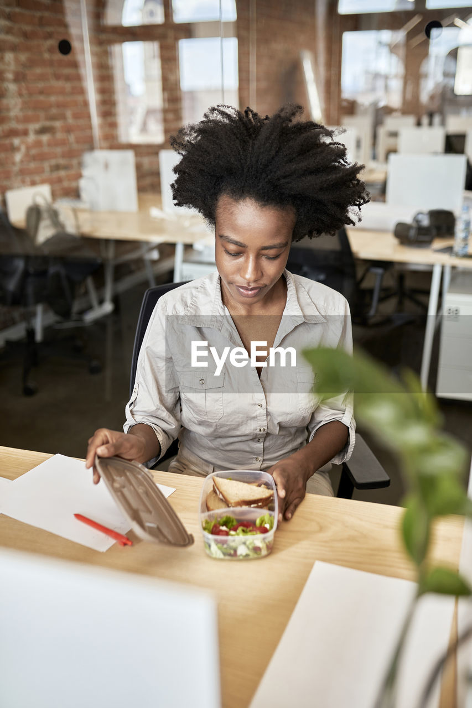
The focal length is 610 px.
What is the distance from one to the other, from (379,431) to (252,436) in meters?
0.97

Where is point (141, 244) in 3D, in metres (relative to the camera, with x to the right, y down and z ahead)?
(-0.64, -0.74, 4.10)

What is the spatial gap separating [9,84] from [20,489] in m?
3.07

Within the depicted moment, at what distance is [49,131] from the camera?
369cm

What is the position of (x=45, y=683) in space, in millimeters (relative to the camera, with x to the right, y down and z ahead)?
(-152, 263, 486)

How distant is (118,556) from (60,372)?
9.02 feet

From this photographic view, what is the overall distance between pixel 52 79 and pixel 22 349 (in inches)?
63.7

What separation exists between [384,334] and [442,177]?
978 millimetres

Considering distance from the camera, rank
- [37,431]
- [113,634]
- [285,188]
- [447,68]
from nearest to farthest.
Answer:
[113,634], [285,188], [37,431], [447,68]

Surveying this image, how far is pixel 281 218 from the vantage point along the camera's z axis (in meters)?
1.25

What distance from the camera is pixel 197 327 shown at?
1330 mm

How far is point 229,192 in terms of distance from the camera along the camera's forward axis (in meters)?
1.28

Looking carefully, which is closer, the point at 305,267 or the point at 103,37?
the point at 305,267

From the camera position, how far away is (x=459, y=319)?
285cm

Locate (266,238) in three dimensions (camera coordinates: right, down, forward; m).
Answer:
(0.06, -0.23, 1.22)

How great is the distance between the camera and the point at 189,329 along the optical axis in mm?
1325

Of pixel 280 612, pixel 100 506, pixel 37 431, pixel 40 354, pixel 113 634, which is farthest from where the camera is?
pixel 40 354

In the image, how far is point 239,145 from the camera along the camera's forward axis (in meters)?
1.29

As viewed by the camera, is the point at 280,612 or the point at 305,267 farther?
the point at 305,267

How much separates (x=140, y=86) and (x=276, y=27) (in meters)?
1.64

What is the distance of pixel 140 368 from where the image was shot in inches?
52.2

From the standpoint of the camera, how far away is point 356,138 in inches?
183

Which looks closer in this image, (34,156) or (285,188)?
(285,188)
